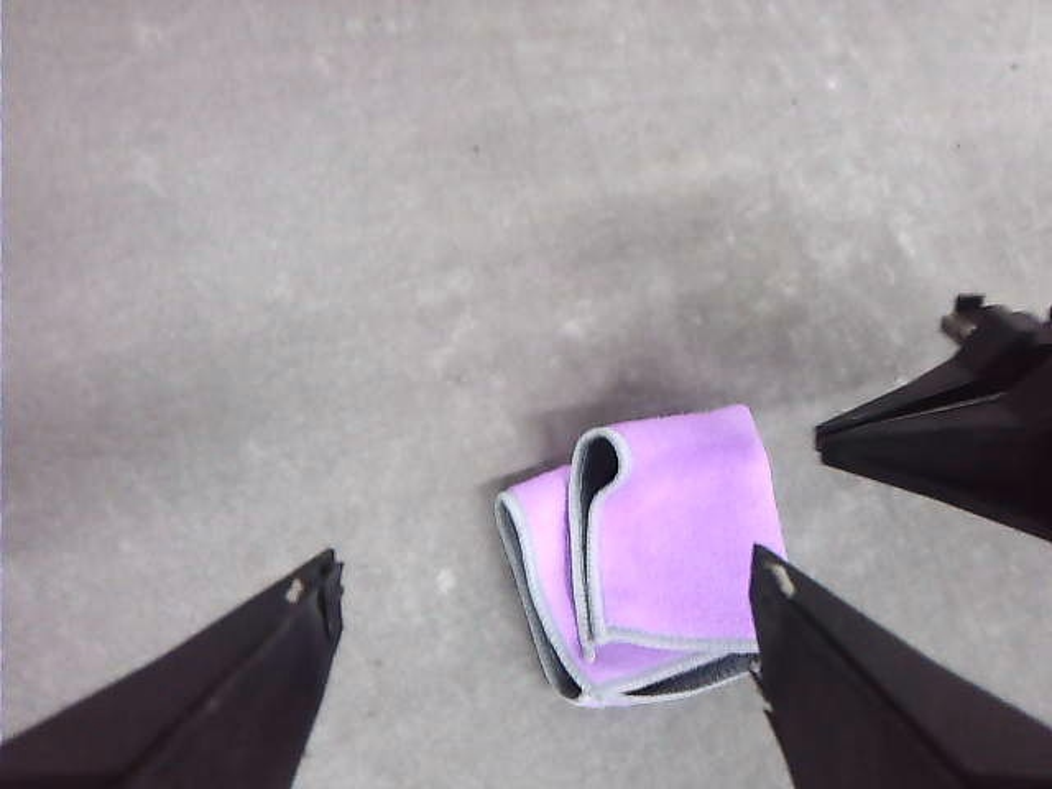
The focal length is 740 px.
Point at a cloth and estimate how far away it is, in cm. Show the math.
Pixel: (630, 541)
Endpoints: (619, 425), (673, 697)
Apparent size = √((673 − 619)² + (697 − 425)²) = 277 px
Physical size ≈ 12.8 cm
Depth = focal length × physical size / apparent size = 740 × 12.8 / 277 = 34.2 cm
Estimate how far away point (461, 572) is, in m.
0.342
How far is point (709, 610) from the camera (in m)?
0.347
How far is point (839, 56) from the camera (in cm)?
52.8
